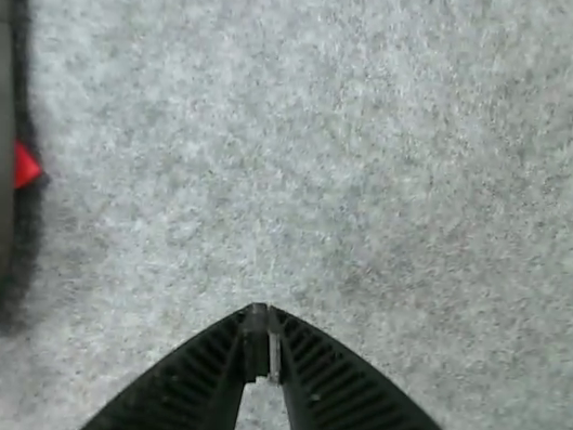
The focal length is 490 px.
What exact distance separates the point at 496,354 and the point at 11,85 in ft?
0.571

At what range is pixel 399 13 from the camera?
15.8 centimetres

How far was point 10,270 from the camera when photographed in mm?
153

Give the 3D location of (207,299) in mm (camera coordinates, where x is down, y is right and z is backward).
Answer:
(27, -25, -157)

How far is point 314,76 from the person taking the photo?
157mm

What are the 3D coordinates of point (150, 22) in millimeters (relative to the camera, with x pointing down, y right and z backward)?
(-59, -42, -153)

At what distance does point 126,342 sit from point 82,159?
5.9cm

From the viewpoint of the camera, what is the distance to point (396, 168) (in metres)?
0.160

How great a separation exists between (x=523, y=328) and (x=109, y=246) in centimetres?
13.8

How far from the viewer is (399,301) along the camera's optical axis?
0.161 metres

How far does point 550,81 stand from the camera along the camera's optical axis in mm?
163

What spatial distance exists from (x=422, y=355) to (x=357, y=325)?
0.024m

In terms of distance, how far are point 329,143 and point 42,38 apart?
0.306 ft

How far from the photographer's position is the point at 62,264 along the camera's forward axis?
154mm

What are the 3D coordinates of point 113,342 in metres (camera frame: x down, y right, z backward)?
(0.040, -0.054, -0.156)

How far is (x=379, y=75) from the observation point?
159 millimetres

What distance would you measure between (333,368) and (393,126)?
0.089 metres

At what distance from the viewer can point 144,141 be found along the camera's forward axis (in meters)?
0.155
